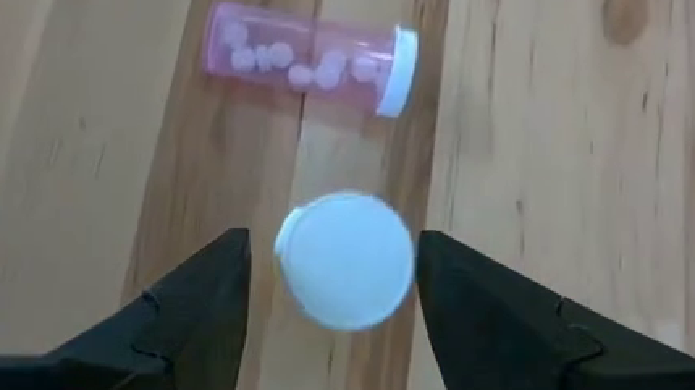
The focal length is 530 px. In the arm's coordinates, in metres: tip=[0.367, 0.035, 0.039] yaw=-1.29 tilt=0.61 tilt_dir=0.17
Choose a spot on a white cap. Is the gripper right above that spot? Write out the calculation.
White cap: pixel (345, 248)
Where the gripper would land: (344, 256)
Offset right in the picture ≈ -0.002 m
Offset up in the picture ≈ 0.001 m
Picture right, in the arm's axes = (cos(yaw), sin(yaw)) = (cos(-1.29), sin(-1.29)) = (0.277, -0.961)
Picture up, in the arm's axes = (-sin(yaw), cos(yaw)) = (0.961, 0.277)
Move = offset right * picture right + offset up * picture up = -0.002 * (0.277, -0.961) + 0.001 * (0.961, 0.277) = (0.000, 0.002) m
New position = tip + move = (0.367, 0.035) + (0.000, 0.002) = (0.367, 0.037) m
Length of the move = sqrt(0.000^2 + 0.002^2) = 0.002 m
Lined up (within 0.02 m)? 0.002 < 0.02, so yes
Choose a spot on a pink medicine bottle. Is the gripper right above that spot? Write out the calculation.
Pink medicine bottle: pixel (286, 52)
Where the gripper would land: (344, 256)
Offset right in the picture ≈ -0.010 m
Offset up in the picture ≈ 0.069 m
Picture right, in the arm's axes = (cos(yaw), sin(yaw)) = (cos(-1.29), sin(-1.29)) = (0.277, -0.961)
Picture up, in the arm's axes = (-sin(yaw), cos(yaw)) = (0.961, 0.277)
Move = offset right * picture right + offset up * picture up = -0.010 * (0.277, -0.961) + 0.069 * (0.961, 0.277) = (0.064, 0.029) m
New position = tip + move = (0.367, 0.035) + (0.064, 0.029) = (0.431, 0.064) m
Length of the move = sqrt(0.064^2 + 0.029^2) = 0.070 m
Lined up (within 0.02 m)? 0.070 >= 0.02, so no
